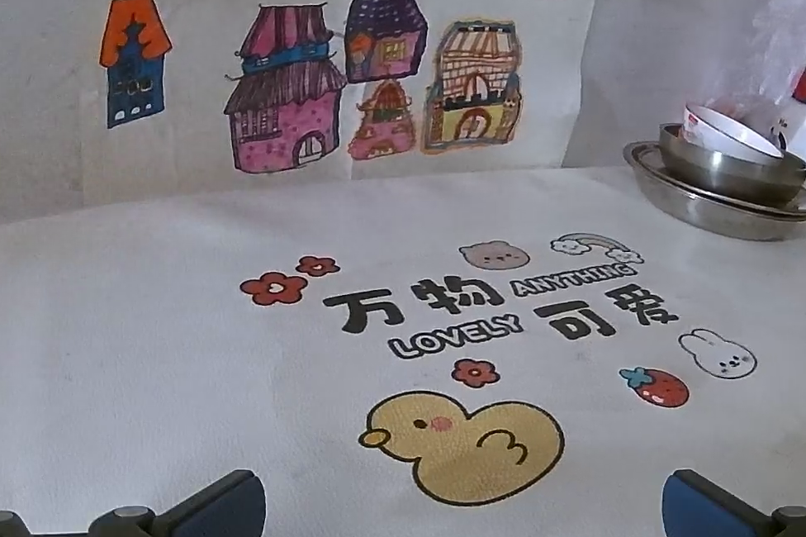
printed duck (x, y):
(466, 444)
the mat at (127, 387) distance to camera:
215 millimeters
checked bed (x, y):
No checked bed in this image
